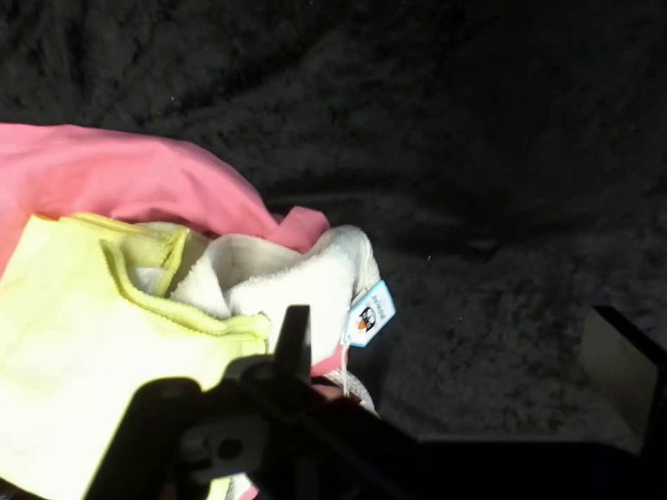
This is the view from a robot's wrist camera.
In terms of depth, which comes first from the camera: the spot at pixel (7, 411) or the spot at pixel (415, 377)?
Answer:
The spot at pixel (7, 411), it seems.
Which sits closer to the camera, the spot at pixel (1, 461) or the spot at pixel (244, 134), in this frame?
Answer:
Looks like the spot at pixel (1, 461).
Find the depth of the spot at pixel (492, 173).
Answer:
Its depth is about 345 mm.
If I'm looking through this camera, how far away is the spot at pixel (231, 59)?
Answer:
Looks like 331 mm.
What's the camera's distance to the spot at pixel (194, 392)?
Answer:
About 108 mm from the camera.
